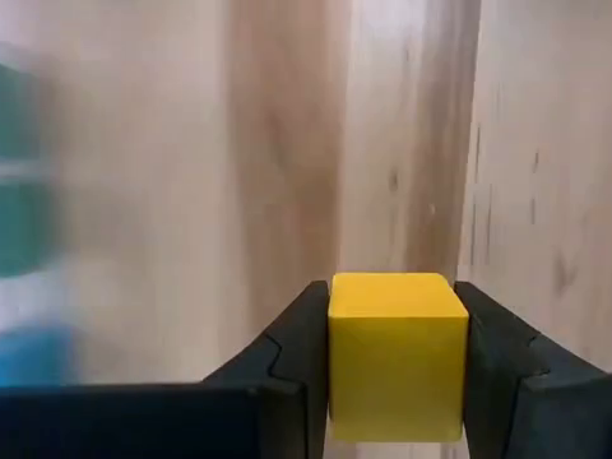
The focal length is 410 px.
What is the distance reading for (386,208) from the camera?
0.479 feet

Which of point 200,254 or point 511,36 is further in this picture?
point 200,254

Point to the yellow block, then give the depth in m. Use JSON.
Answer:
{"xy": [398, 351], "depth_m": 0.079}

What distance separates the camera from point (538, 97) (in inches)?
5.24

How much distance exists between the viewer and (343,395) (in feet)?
0.270

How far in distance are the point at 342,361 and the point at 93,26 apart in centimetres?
14.6

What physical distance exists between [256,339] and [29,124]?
139 millimetres

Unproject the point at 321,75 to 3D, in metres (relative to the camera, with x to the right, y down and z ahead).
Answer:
(0.006, -0.053, 0.143)

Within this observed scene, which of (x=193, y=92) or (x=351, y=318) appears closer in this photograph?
(x=351, y=318)

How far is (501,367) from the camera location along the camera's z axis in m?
0.065

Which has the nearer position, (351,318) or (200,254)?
(351,318)

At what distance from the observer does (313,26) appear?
0.464ft

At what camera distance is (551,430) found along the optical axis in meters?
0.053

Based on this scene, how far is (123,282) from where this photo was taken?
16.5 cm

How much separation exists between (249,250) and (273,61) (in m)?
0.067

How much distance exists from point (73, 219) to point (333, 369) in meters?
0.128

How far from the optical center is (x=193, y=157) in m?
0.154

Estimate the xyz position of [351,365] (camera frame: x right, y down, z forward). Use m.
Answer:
(0.009, 0.027, 0.081)
